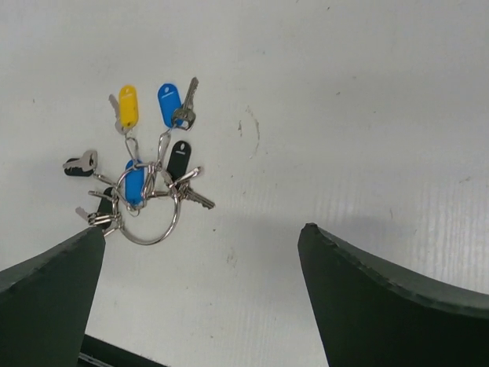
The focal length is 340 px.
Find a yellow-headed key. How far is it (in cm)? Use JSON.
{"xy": [127, 101], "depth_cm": 36.8}
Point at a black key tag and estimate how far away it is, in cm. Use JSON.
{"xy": [180, 153], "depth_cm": 33.3}
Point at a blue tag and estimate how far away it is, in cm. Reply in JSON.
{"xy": [169, 94], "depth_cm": 34.4}
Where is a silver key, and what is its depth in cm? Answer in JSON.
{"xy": [187, 192], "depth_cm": 32.7}
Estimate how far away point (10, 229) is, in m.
0.454
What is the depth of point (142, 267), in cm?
34.7
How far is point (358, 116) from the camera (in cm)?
26.1
